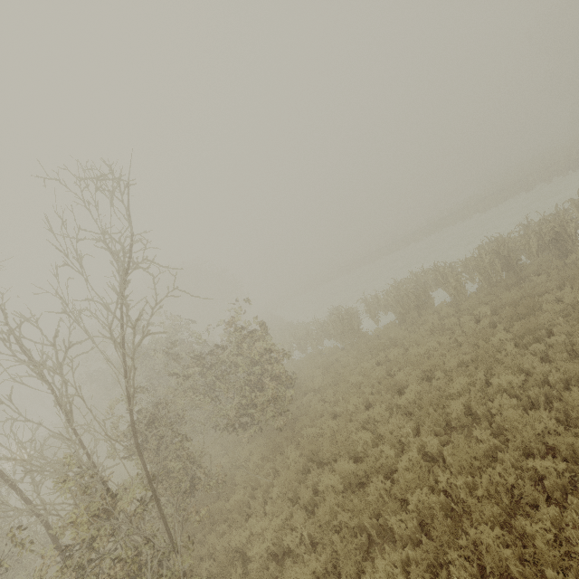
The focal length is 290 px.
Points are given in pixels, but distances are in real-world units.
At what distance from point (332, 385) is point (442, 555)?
291 inches

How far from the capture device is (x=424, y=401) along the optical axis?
823 cm

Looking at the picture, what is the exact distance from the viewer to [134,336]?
5676 millimetres

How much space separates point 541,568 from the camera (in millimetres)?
4070

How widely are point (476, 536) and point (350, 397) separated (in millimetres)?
5722

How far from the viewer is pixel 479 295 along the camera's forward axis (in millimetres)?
11969

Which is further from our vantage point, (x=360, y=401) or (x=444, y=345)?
(x=444, y=345)

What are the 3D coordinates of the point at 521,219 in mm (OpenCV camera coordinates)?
(18724, -5657, 23359)

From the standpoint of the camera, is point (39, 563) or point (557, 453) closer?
point (557, 453)

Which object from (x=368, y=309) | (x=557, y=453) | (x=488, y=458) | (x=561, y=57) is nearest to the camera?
(x=557, y=453)

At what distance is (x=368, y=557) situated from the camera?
5.50 metres

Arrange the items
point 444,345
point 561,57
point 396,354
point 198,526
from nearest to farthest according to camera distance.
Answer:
1. point 198,526
2. point 444,345
3. point 396,354
4. point 561,57

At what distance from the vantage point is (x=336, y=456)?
27.6 feet

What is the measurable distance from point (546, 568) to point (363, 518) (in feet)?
9.81

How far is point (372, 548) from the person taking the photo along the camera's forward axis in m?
5.66

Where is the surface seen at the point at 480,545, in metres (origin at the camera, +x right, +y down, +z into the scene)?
(2.89, 3.86, 4.37)

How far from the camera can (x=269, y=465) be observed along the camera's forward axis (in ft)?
31.4

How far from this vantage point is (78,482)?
5230 millimetres

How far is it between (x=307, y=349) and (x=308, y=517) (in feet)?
40.7

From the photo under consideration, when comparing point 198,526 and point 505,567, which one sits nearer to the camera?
point 505,567

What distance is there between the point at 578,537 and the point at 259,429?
28.3ft
